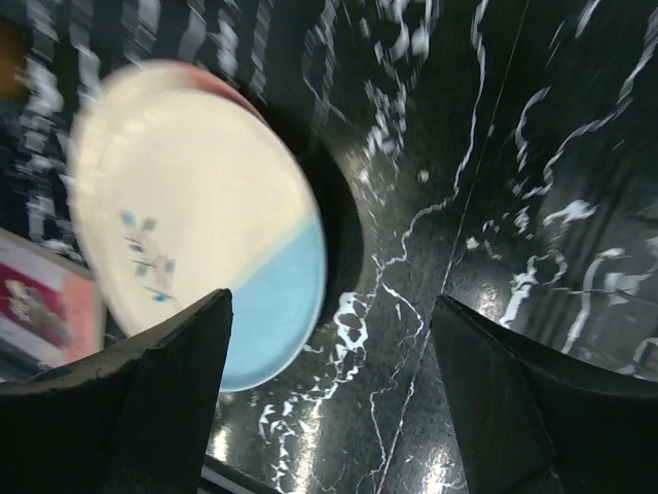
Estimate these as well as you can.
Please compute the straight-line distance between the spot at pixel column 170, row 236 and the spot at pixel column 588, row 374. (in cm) 29.6 centimetres
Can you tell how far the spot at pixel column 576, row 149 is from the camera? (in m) 0.208 metres
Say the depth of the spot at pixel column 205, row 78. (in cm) 25.9 centimetres
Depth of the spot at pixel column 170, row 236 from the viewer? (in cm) 31.3 centimetres
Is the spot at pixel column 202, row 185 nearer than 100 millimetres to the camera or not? no
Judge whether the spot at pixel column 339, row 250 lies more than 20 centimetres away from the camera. yes
